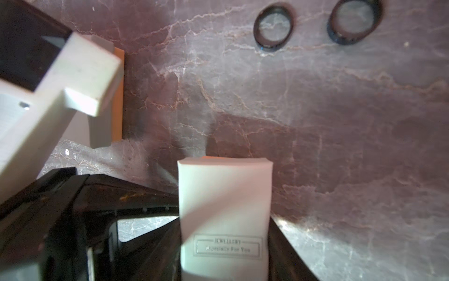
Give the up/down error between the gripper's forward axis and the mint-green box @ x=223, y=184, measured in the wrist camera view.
Up 32 millimetres
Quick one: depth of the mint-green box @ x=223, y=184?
80 millimetres
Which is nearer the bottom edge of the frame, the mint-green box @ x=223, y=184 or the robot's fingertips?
The robot's fingertips
